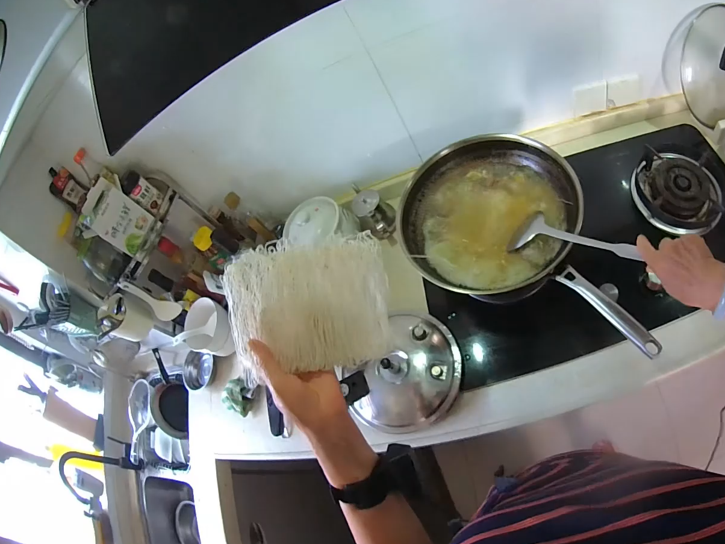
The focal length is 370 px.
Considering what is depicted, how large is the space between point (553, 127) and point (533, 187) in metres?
0.213

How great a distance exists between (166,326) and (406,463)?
798mm

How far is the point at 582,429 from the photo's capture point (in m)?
0.991

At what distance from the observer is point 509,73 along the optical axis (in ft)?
2.001

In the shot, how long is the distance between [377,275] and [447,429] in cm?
34.4

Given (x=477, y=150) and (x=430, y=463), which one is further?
(x=430, y=463)

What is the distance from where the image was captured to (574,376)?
53.1 centimetres

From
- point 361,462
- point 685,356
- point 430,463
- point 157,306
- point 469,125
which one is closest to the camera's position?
point 361,462

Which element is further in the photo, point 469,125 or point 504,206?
point 469,125

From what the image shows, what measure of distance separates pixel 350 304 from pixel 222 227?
21.68 inches

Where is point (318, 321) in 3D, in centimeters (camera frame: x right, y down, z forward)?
(-5.0, 5.5, 41.0)

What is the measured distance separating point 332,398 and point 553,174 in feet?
1.714

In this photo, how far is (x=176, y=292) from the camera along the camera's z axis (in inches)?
34.69

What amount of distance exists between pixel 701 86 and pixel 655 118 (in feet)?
0.507

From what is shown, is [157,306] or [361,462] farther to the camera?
[157,306]

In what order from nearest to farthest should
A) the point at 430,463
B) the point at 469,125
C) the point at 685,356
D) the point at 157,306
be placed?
1. the point at 685,356
2. the point at 469,125
3. the point at 157,306
4. the point at 430,463

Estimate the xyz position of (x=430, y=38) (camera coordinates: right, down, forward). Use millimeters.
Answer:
(101, -416, 556)

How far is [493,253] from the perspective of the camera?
1.985 feet

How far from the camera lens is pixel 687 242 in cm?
30.2

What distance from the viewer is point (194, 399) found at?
901 mm

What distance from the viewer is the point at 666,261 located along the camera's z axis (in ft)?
1.071

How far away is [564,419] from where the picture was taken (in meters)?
1.014

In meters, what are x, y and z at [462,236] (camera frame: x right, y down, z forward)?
(0.179, -0.064, 0.643)
